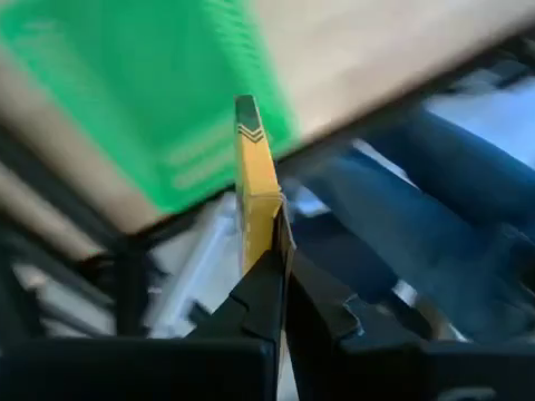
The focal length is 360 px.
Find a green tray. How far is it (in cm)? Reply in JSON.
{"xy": [144, 65], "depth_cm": 24.4}
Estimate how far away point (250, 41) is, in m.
0.26
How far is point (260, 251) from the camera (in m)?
0.10
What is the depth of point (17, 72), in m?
0.23
